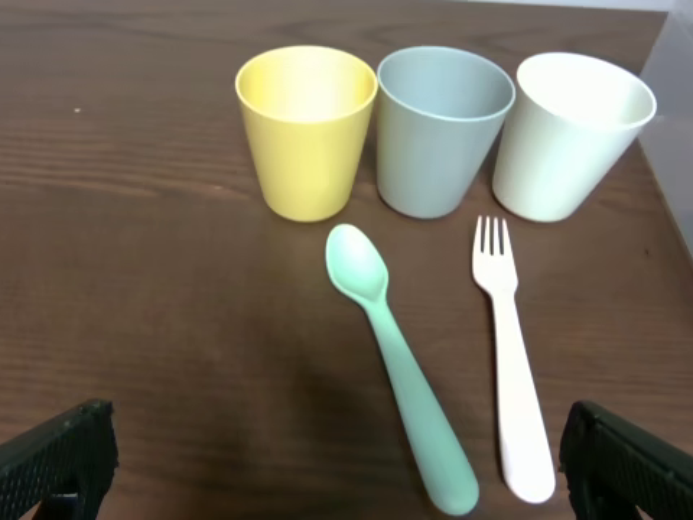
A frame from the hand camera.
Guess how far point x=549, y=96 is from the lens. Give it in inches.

11.8 inches

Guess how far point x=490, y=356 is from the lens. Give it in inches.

9.7 inches

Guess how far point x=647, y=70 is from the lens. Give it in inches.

14.9 inches

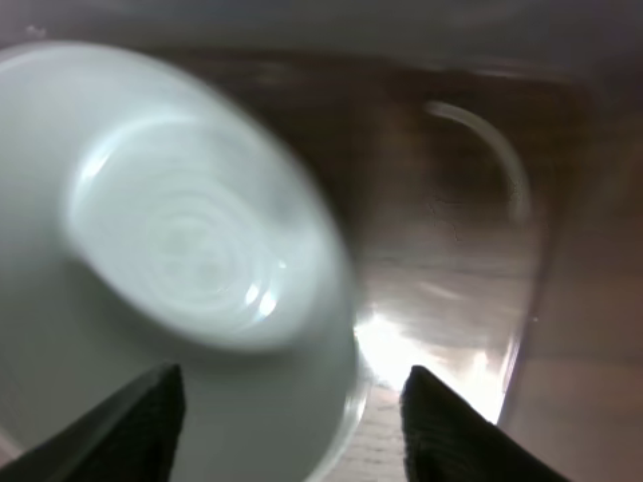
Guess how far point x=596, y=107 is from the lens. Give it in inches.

4.3 inches

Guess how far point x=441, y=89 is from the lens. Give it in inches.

4.5 inches

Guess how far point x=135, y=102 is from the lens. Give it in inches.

4.8 inches

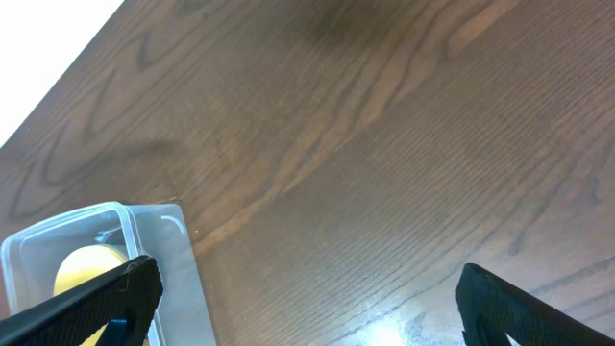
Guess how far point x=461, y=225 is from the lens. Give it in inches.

11.6 inches

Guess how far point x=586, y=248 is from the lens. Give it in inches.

10.5 inches

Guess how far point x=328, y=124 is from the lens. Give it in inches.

13.1 inches

